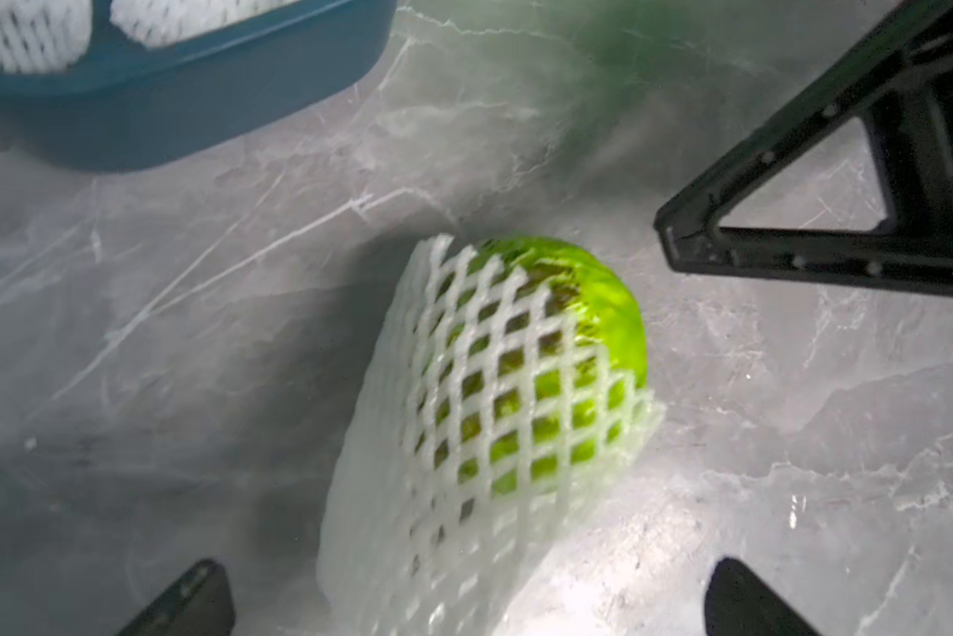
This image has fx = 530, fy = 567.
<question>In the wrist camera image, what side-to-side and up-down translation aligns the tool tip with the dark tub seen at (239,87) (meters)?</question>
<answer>0.074 meters left, 0.065 meters up</answer>
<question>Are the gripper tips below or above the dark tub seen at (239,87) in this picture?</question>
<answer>below</answer>
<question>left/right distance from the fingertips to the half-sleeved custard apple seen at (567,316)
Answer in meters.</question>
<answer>0.022 meters right</answer>
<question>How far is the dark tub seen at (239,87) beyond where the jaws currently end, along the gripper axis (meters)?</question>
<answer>0.110 meters</answer>
